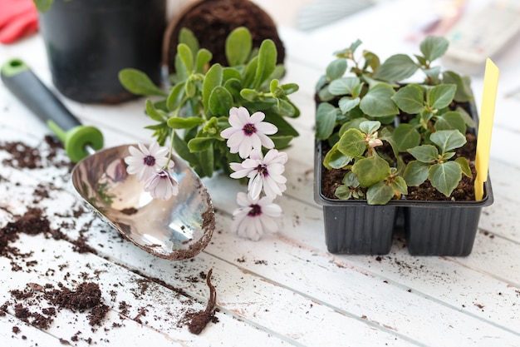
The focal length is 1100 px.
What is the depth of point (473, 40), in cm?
111.5
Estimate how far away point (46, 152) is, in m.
0.988
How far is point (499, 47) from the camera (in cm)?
111.8
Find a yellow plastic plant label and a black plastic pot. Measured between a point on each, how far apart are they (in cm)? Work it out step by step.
Yellow plastic plant label: at (485, 126), depth ≈ 82.3 cm
Black plastic pot: at (382, 221), depth ≈ 84.9 cm
Offset in the image plane ≈ 10.4 cm
Depth offset = 84.9 − 82.3 = 2.6 cm
Straight-line distance = √(offset in the image plane² + depth offset²) = √(10.4² + 2.6²) = 10.7 cm
